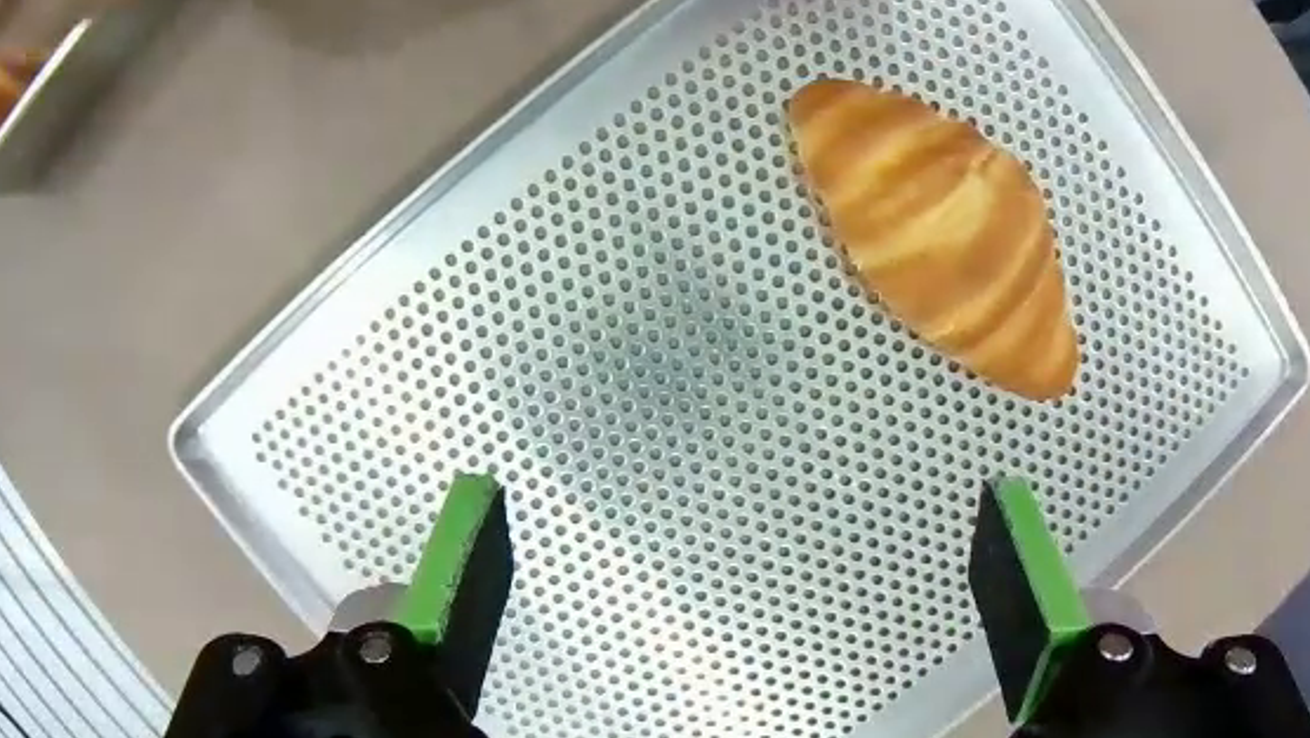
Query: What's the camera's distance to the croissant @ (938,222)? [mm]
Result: The z-distance from the camera to the croissant @ (938,222) is 267 millimeters.
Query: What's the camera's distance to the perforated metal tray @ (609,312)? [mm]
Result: The z-distance from the camera to the perforated metal tray @ (609,312) is 308 millimeters.
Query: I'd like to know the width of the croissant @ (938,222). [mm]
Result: The physical width of the croissant @ (938,222) comes out to 64 millimeters.
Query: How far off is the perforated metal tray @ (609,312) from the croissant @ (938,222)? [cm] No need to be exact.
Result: The perforated metal tray @ (609,312) lies at a distance from the croissant @ (938,222) of about 12 centimeters.
